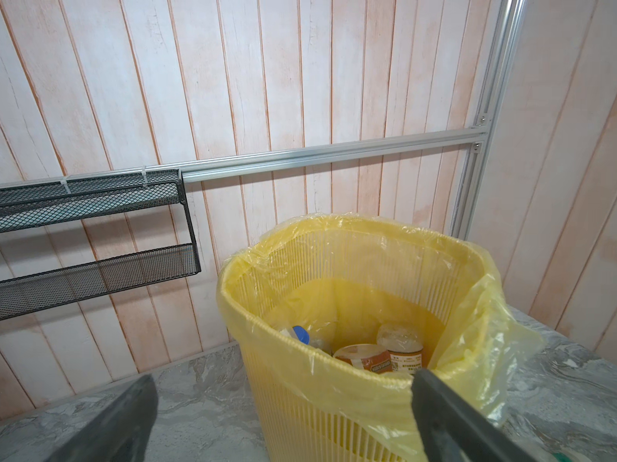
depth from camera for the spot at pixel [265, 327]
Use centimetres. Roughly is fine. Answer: around 20 cm
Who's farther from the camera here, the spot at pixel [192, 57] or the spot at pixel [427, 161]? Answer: the spot at pixel [427, 161]
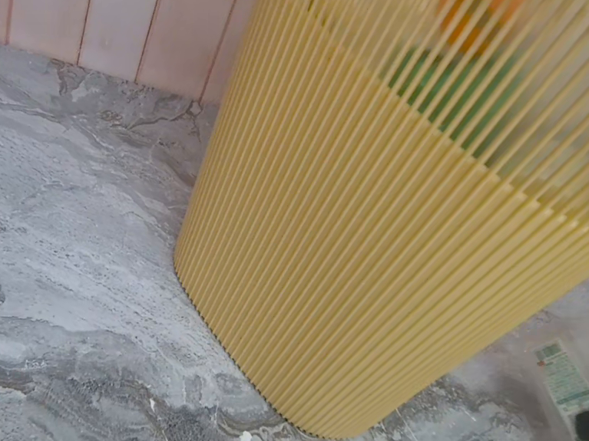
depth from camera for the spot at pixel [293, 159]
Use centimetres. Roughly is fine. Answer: around 27 cm
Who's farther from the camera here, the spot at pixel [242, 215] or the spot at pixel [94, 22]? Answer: the spot at pixel [94, 22]
